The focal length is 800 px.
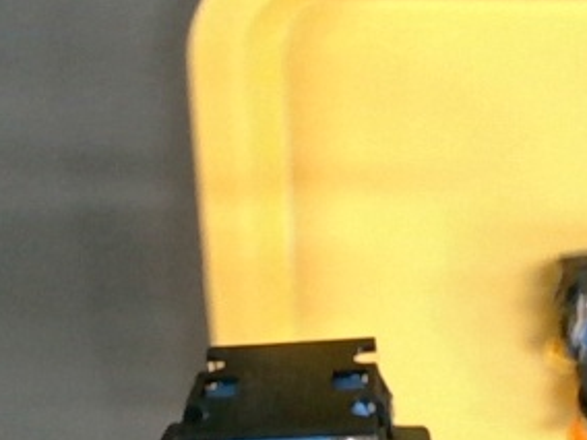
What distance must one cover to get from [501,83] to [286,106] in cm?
7.0

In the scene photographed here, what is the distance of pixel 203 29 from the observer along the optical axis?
220 millimetres

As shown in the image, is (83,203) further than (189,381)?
No

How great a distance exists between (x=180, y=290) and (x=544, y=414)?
15.0cm

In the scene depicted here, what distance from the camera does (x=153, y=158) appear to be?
0.275 meters

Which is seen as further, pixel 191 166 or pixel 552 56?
pixel 191 166

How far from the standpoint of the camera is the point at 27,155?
0.277 meters

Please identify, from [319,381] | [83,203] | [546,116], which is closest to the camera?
[319,381]

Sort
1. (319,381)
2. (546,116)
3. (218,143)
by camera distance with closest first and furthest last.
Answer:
(319,381)
(218,143)
(546,116)

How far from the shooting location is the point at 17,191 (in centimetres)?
28.3

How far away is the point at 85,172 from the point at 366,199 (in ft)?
0.318

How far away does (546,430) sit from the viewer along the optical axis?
1.040ft

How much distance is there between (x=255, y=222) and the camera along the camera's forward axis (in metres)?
0.253

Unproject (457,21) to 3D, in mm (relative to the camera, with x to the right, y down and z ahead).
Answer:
(51, -62, 246)

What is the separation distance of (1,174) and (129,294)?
0.062 m

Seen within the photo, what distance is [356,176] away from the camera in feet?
0.886

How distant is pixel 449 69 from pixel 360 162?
42 millimetres

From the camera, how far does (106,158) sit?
276mm

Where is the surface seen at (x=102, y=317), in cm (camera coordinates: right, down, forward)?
(-7.1, 3.6, 30.4)

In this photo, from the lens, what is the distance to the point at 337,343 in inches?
6.03

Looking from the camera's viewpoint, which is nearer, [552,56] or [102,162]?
[552,56]

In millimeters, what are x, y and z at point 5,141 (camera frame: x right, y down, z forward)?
(-97, -27, 275)

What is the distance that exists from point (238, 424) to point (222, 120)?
4.68 inches
